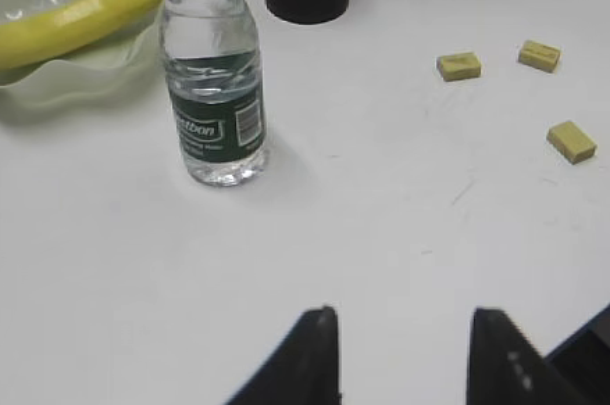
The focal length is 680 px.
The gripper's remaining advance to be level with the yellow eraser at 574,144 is 39 cm.
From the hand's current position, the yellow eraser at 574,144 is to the right.
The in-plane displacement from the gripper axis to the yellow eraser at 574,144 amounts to 14 cm right and 9 cm down.
